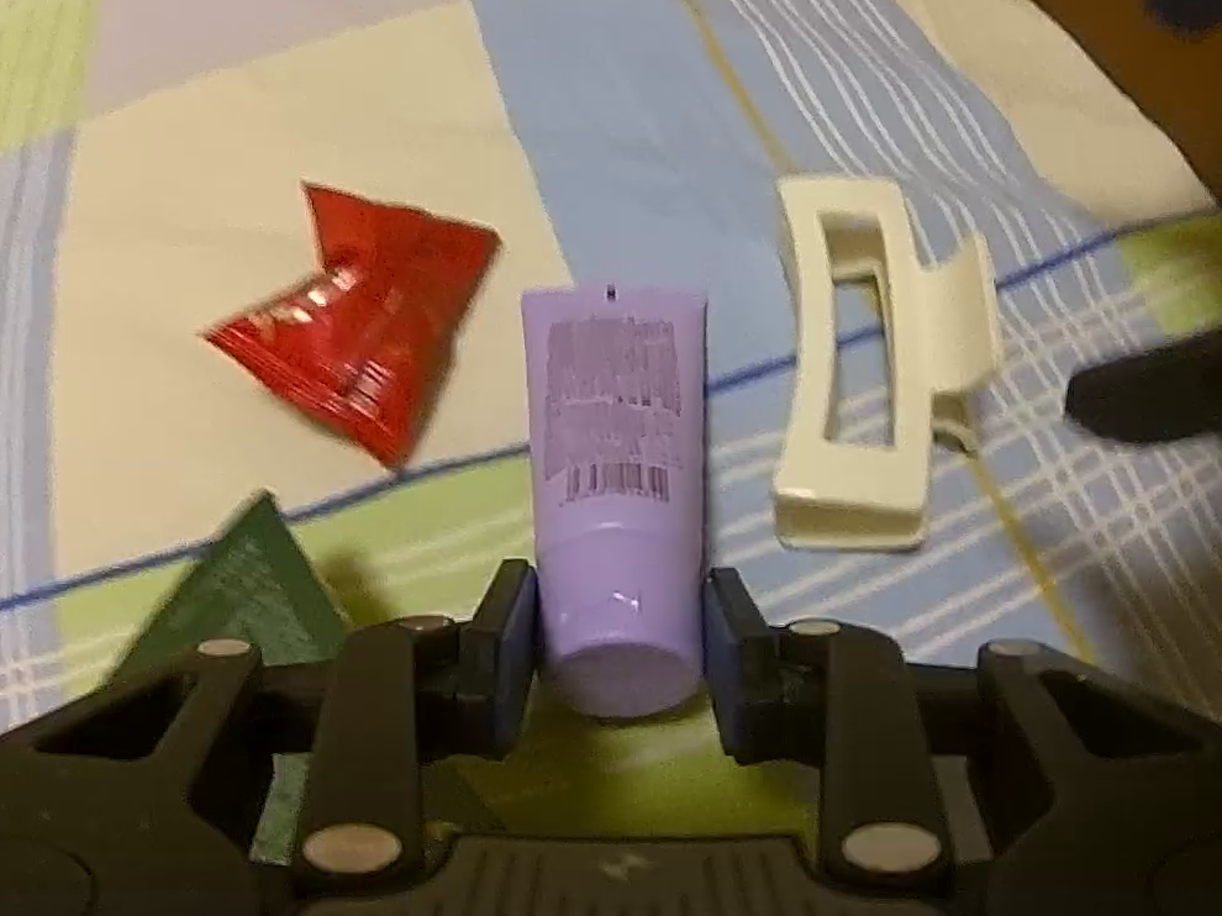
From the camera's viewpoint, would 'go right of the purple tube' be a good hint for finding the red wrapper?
no
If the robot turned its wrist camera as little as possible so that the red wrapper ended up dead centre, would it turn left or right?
left
